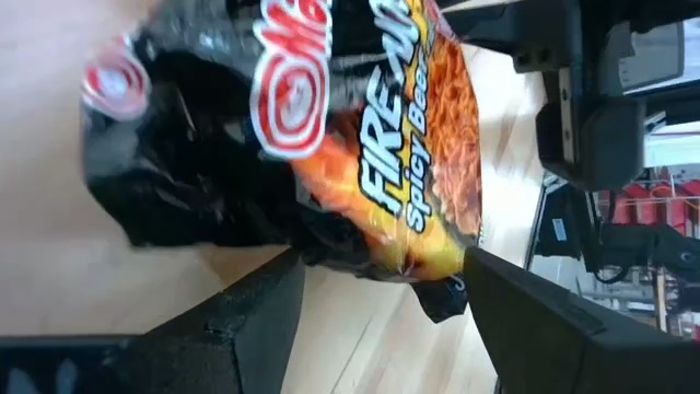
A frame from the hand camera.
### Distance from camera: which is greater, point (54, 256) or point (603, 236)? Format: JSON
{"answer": "point (603, 236)"}

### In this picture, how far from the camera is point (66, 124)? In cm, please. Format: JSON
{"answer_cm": 7.4}

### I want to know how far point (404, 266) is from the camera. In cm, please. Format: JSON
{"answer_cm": 9.5}

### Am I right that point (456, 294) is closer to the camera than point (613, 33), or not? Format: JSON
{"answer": true}

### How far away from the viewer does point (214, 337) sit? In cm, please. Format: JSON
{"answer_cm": 5.7}

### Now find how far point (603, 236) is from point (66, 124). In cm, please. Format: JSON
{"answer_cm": 65.3}

